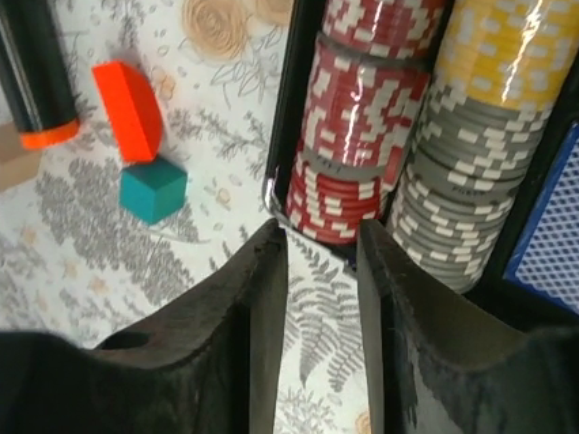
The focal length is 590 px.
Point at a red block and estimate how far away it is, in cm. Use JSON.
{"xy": [125, 89], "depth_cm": 30.2}
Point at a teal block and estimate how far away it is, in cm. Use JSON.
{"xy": [152, 181], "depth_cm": 31.0}
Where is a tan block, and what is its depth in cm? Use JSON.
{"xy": [4, 163], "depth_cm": 37.0}
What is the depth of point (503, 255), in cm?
21.2
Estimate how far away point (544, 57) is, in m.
0.166
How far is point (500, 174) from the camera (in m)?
0.186
